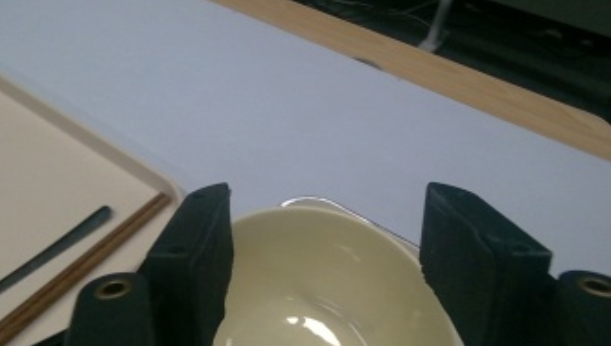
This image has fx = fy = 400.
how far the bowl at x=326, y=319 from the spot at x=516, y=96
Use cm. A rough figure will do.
Looks like 34 cm.
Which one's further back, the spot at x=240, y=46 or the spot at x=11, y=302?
That's the spot at x=240, y=46.
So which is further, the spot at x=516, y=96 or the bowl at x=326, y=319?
My answer is the spot at x=516, y=96.
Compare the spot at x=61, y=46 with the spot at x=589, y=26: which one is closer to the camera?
Going with the spot at x=61, y=46.
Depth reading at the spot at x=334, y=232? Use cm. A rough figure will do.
Approximately 20 cm.
